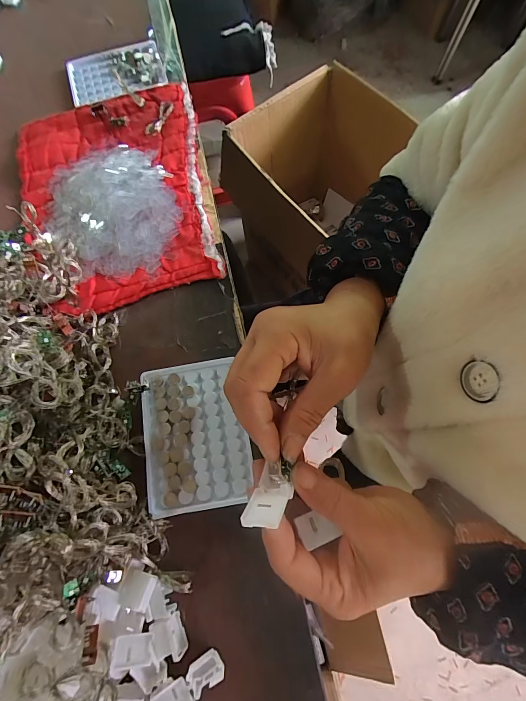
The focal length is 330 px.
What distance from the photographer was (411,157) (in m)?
0.294

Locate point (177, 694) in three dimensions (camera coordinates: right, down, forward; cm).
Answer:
(-6.6, 26.4, 25.2)

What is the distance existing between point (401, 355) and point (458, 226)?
0.292 ft

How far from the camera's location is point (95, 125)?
435 mm

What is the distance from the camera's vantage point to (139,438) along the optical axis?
31.3cm

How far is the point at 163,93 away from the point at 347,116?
2.130 ft

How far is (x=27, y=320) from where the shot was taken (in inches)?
12.18

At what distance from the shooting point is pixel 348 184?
3.592 feet

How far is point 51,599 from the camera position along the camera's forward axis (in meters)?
0.225

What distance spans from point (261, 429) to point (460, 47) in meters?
1.898

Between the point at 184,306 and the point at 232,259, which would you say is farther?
the point at 232,259

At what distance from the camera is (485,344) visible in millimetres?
179

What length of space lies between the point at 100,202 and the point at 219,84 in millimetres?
692

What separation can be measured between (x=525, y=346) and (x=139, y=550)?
311mm

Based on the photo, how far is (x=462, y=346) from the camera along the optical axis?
0.632ft

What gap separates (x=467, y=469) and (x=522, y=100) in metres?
0.208

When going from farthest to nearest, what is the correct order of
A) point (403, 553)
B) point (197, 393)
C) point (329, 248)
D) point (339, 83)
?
point (339, 83)
point (197, 393)
point (329, 248)
point (403, 553)

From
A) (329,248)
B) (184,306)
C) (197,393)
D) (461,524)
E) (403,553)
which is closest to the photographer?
(403,553)

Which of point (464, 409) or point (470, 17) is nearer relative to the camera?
point (464, 409)

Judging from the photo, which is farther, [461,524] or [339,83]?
[339,83]

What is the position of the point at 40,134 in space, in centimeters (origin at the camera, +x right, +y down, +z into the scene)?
(-29.3, -28.4, 43.1)

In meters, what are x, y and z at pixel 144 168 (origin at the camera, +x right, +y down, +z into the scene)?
(-0.146, -0.225, 0.405)

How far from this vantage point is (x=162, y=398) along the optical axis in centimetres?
30.5
